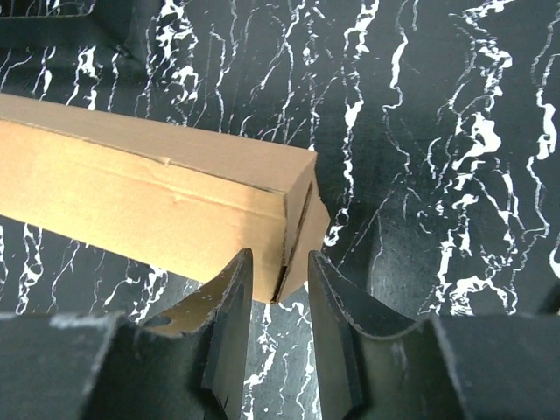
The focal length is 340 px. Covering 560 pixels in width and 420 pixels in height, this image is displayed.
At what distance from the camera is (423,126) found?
12.99 inches

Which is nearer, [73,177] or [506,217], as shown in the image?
[73,177]

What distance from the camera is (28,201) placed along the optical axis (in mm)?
195

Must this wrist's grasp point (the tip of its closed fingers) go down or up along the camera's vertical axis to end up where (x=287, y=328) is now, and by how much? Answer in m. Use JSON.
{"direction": "down", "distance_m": 0.093}

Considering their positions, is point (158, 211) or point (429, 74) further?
point (429, 74)

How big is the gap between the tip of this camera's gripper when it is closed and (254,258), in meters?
0.020

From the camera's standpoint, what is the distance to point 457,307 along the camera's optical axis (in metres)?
0.310

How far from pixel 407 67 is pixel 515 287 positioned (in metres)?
0.230

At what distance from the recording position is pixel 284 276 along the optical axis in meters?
0.168

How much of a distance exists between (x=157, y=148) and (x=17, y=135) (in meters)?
0.085

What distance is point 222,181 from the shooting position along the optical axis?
0.155 m

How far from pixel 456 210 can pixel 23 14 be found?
1.833ft

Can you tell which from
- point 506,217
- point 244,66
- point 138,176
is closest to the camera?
point 138,176

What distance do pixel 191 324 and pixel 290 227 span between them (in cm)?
9.1

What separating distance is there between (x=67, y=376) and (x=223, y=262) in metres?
0.139

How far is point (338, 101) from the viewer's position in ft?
1.138

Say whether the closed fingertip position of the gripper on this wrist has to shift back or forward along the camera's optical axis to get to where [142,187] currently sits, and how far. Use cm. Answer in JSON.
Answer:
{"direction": "forward", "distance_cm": 2.2}

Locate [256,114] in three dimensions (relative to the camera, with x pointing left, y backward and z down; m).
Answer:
(0.028, -0.361, -0.105)

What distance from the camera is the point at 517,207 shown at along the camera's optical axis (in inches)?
12.15

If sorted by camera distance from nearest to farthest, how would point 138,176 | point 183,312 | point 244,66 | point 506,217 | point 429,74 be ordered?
1. point 183,312
2. point 138,176
3. point 506,217
4. point 429,74
5. point 244,66

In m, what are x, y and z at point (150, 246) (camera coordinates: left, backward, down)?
(0.069, -0.178, 0.017)

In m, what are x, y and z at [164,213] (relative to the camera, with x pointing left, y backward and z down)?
(0.059, -0.171, 0.000)

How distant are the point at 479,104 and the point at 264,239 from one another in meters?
0.279

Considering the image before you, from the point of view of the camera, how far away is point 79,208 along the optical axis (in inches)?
7.30

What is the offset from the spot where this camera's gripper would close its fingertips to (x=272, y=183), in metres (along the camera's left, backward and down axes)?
(0.003, -0.003, -0.033)

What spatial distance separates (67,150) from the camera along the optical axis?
7.02 inches

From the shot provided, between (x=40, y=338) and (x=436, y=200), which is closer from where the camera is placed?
(x=40, y=338)
